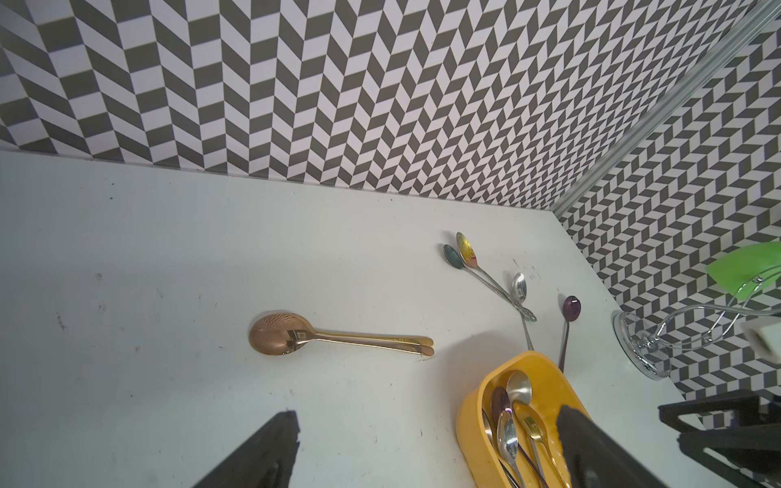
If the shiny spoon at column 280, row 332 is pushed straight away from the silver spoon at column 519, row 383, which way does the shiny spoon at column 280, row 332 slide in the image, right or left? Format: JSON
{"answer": "left"}
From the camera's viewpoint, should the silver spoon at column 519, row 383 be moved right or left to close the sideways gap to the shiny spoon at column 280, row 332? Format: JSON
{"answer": "left"}
